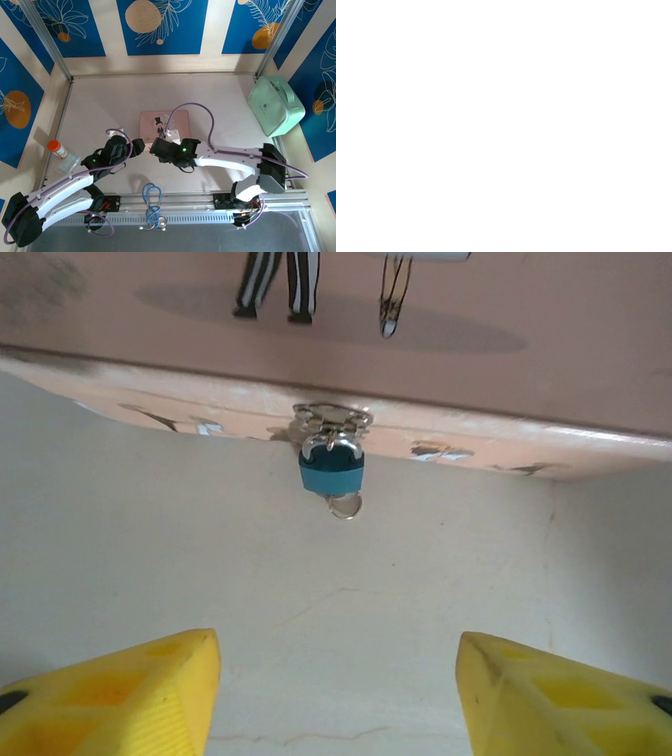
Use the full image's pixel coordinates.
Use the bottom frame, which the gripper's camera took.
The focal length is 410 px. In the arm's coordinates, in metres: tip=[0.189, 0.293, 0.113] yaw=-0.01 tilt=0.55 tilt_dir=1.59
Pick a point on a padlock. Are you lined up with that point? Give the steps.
Padlock: at (332, 467)
Where the gripper would land: (342, 594)
Gap right in the picture ≈ -0.004 m
Gap up in the picture ≈ 0.051 m
Picture right, in the arm's axes = (cos(yaw), sin(yaw)) = (cos(-0.01), sin(-0.01)) = (1.000, -0.010)
Picture up, in the arm's axes = (-sin(yaw), cos(yaw)) = (0.010, 1.000)
Move = gap right × picture right + gap up × picture up = -0.004 × (1.000, -0.010) + 0.051 × (0.010, 1.000) = (-0.003, 0.051) m
Goal = tip + move = (0.189, 0.293) + (-0.003, 0.051) = (0.186, 0.344) m
Length of the move = √((-0.003)² + 0.051²) = 0.051 m
Lined up (within 0.02 m)? 0.051 ≥ 0.02, so no
